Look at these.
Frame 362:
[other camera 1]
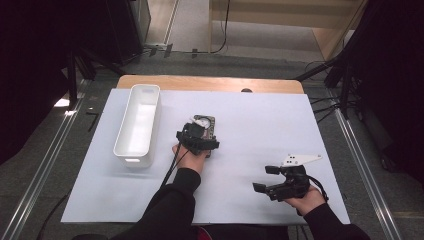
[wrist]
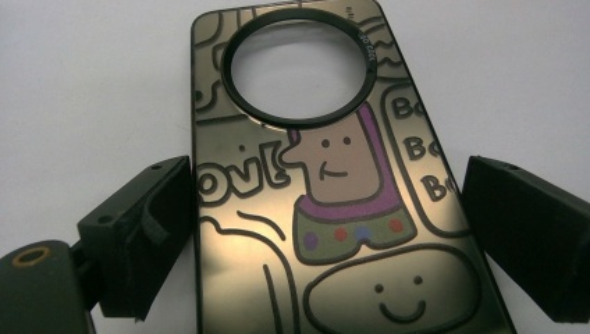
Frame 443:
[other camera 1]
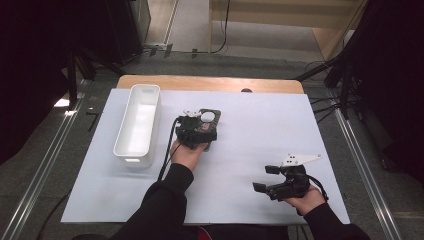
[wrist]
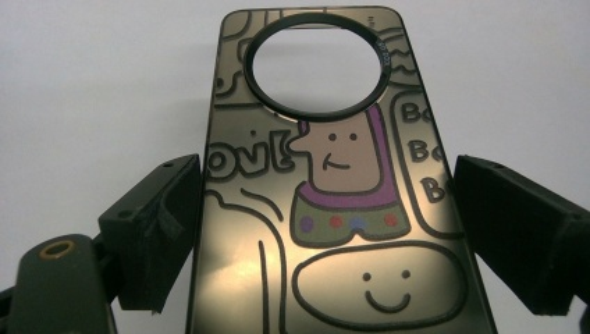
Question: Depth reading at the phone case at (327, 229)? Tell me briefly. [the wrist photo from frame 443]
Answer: 7.8 cm.

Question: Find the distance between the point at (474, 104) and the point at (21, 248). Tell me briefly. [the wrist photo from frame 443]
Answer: About 26.1 cm apart.

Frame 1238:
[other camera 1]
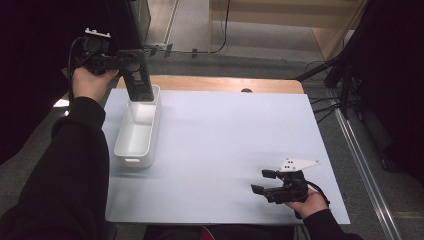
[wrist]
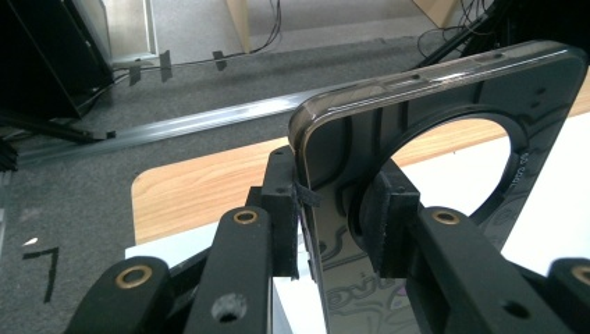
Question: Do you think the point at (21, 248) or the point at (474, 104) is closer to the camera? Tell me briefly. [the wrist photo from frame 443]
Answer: The point at (21, 248).

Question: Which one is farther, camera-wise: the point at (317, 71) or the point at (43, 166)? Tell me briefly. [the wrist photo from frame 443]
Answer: The point at (317, 71) is deeper.

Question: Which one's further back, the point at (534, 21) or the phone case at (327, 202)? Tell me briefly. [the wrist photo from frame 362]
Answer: My answer is the point at (534, 21).

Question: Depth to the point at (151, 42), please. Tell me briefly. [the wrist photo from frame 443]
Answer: Its depth is about 17.6 cm.

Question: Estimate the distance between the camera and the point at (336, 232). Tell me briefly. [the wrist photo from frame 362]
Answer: The camera is 8.4 cm from the point at (336, 232).

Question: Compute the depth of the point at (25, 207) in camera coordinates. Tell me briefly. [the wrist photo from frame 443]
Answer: 12.3 cm from the camera.

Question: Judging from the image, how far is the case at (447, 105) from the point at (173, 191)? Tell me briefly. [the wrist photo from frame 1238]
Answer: That's roughly 33.5 cm.

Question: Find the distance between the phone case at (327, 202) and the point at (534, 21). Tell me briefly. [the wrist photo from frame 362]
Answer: Around 13.2 cm, point to point.

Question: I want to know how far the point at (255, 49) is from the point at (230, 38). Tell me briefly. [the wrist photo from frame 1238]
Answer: I get 17.2 cm.

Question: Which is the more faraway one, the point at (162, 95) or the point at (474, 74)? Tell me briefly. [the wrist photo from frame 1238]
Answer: I think the point at (162, 95).

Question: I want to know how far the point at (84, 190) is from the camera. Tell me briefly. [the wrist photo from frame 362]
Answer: The depth is 10.2 cm.

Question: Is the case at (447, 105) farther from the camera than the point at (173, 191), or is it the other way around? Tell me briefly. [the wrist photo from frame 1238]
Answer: The point at (173, 191) is deeper.

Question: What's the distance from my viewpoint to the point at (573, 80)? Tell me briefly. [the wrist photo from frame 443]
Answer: Around 24.5 cm.

